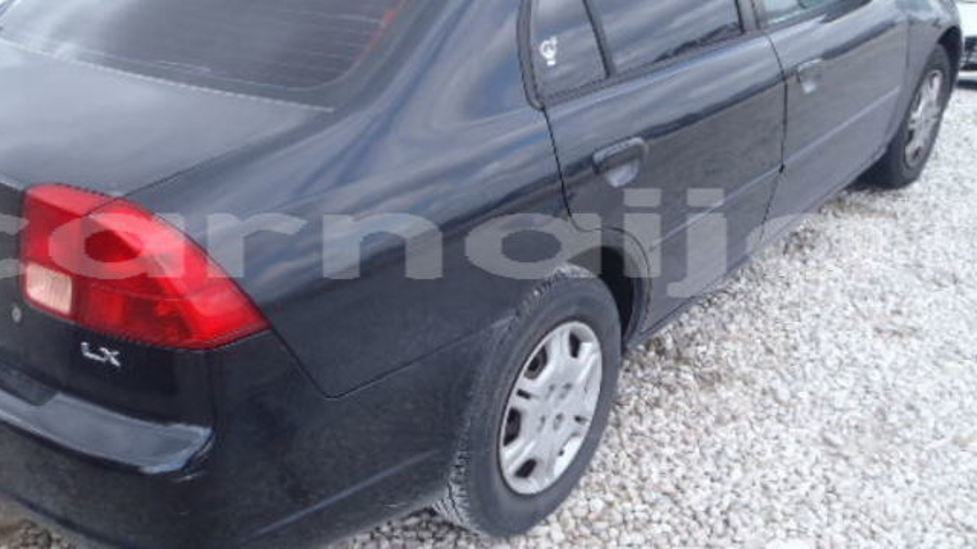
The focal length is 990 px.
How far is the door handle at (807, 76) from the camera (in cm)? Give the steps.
Edge pixels: (809, 60), (809, 94)
Actual size ≈ 9.5 cm
Size in the image = 94 - 60 = 34 px
Distance from the camera = focal length * actual size / size in the image = 990 * 9.5 / 34 = 276.6 cm
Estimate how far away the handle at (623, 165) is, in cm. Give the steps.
Edge pixels: (594, 171), (648, 146)
Actual size ≈ 12.2 cm
Size in the image = sqrt((648 - 594)^2 + (171 - 146)^2) = 60 px
Distance from the camera = focal length * actual size / size in the image = 990 * 12.2 / 60 = 201.3 cm
